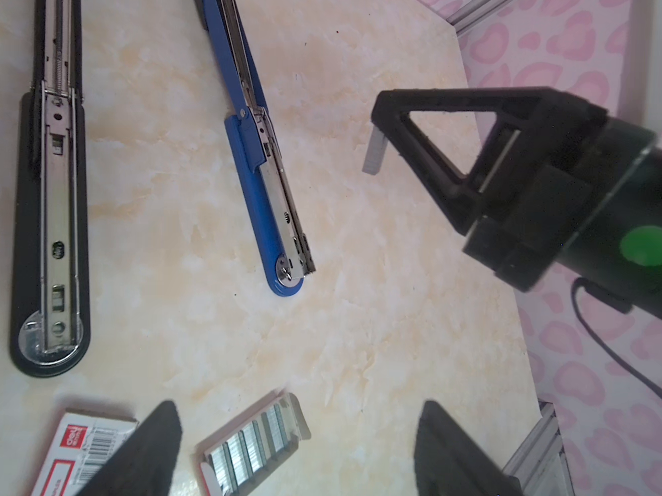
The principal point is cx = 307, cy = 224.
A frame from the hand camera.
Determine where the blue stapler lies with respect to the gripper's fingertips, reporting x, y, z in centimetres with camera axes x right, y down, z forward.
(-1.0, -3.6, 18.4)
